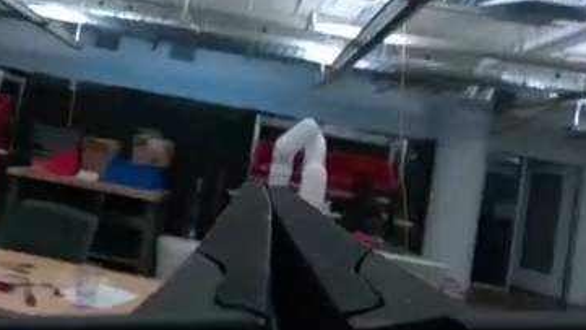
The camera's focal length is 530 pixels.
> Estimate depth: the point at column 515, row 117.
5.77 m.
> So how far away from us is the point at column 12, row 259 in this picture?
2.32 m.
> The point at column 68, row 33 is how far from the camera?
4.90 m.
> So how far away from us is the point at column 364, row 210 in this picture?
4.10 m.
